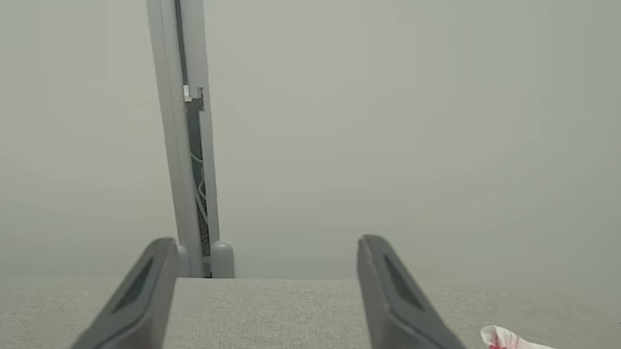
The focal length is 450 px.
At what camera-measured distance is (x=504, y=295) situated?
43.3 cm

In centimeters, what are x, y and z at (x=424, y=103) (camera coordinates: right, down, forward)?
(16.3, -10.2, 67.8)

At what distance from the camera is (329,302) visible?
403mm

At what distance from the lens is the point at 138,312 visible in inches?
2.94

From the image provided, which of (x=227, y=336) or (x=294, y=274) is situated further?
(x=294, y=274)

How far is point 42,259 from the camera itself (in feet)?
2.360

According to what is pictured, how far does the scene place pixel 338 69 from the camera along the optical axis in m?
0.656

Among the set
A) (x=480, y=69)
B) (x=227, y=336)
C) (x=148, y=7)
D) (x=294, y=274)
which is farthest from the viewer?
(x=294, y=274)

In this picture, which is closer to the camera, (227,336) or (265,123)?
(227,336)

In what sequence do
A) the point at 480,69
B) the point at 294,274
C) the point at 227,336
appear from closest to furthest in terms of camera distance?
the point at 227,336, the point at 480,69, the point at 294,274

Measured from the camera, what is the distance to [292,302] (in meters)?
0.399

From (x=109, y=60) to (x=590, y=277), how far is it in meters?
0.853

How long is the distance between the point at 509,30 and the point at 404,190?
0.263m

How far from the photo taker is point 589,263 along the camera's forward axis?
78.5 cm

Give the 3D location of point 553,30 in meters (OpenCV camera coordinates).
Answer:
(0.326, -0.194, 0.652)

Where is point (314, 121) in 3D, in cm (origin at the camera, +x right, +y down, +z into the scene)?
(0.4, -7.9, 68.0)

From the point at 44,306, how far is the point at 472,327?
14.61 inches

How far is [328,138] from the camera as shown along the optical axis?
69.0 centimetres

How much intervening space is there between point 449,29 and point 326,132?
215mm

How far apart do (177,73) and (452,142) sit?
1.379ft

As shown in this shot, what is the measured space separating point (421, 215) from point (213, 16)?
0.440 metres

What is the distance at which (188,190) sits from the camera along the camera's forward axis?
2.313 feet
